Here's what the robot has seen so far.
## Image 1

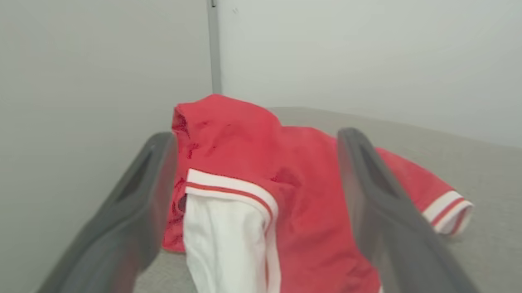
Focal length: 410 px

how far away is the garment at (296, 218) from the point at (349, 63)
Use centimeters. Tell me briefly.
The straight-line distance between the point at (349, 63) and the garment at (296, 218) is 44.6 cm.
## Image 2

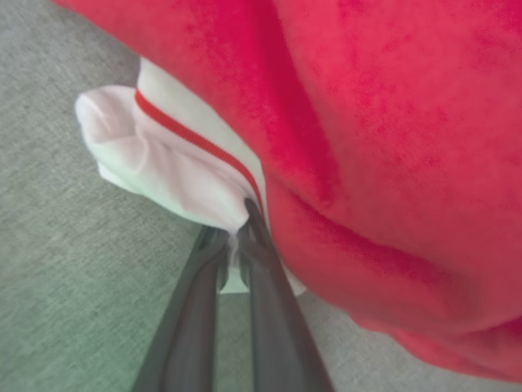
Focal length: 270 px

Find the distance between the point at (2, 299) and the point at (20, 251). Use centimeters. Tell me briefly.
Measured in 3D, the distance from the point at (2, 299) to the point at (20, 251) is 1.6 cm.
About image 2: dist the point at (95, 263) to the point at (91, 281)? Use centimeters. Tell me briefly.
The distance separating the point at (95, 263) and the point at (91, 281) is roughly 0.6 cm.
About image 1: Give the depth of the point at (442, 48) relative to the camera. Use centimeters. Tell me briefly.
The point at (442, 48) appears at a camera distance of 59.3 cm.
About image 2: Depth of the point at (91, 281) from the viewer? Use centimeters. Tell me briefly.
From where the picture was taken, the point at (91, 281) is about 8.0 cm away.
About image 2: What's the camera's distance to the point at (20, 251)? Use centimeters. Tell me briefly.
The point at (20, 251) is at a depth of 7.6 cm.
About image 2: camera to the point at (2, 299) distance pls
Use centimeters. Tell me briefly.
The point at (2, 299) sits 7.5 cm from the camera.
